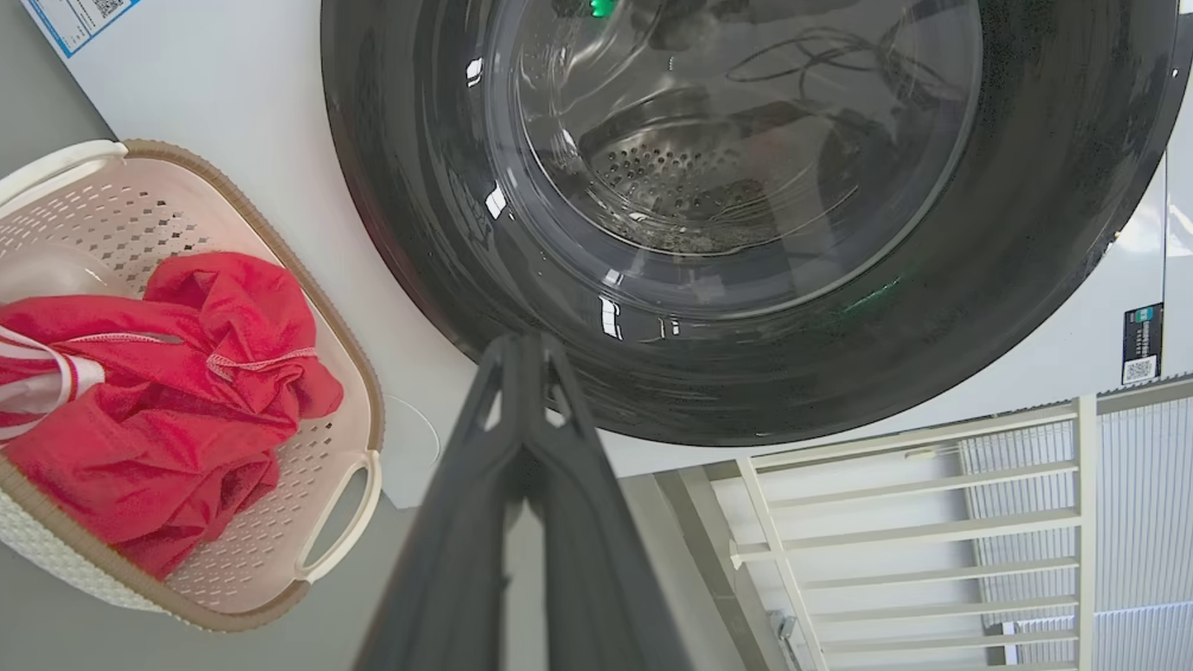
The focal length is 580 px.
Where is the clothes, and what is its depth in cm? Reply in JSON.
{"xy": [139, 404], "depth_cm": 32.1}
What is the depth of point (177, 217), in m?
0.404
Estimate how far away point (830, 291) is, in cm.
37.2
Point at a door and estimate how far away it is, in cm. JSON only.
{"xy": [1085, 189], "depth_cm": 28.5}
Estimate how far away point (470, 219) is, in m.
0.389
